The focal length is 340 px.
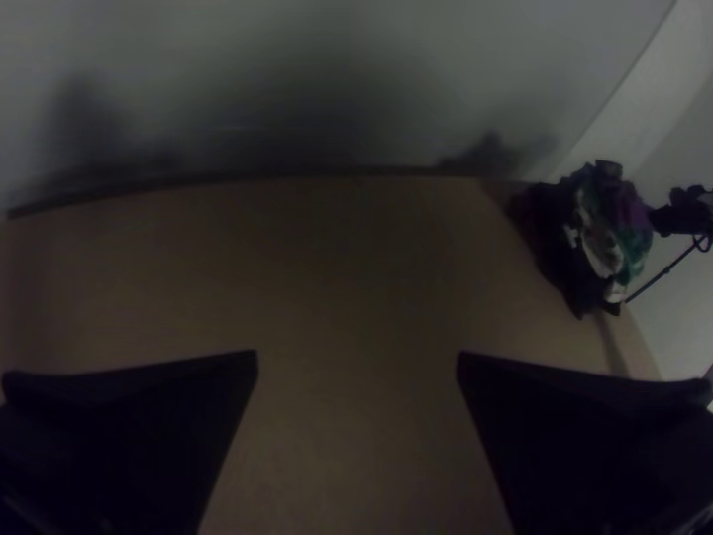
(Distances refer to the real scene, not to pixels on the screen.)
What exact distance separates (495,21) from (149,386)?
736mm

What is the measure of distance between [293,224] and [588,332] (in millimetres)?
582

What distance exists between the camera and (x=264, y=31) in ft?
1.29

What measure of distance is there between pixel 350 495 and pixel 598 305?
59.7 cm

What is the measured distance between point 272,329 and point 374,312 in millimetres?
130

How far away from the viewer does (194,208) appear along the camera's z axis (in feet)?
1.41

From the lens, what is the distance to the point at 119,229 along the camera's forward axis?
369mm

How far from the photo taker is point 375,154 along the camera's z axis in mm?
720

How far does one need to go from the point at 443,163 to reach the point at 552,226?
35.0cm

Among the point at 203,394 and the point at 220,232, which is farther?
the point at 220,232

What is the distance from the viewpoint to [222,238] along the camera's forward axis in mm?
417

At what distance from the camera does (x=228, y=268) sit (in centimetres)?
39.4

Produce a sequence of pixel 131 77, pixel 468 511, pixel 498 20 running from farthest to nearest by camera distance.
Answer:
pixel 498 20 → pixel 131 77 → pixel 468 511

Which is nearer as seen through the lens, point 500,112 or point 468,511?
point 468,511

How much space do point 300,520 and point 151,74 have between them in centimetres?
57.7

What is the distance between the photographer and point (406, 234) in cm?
53.2

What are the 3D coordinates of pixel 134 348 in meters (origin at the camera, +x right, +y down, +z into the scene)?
(-0.234, 0.084, 0.298)

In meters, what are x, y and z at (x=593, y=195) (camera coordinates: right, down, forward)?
(0.473, -0.146, 0.553)

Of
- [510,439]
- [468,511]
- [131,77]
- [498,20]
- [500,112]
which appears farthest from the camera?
[500,112]

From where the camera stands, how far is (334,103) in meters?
0.56

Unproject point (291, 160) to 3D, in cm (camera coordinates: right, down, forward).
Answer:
(-12.8, -21.0, 64.3)

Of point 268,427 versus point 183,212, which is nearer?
point 268,427

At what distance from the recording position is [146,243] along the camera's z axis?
1.225 ft
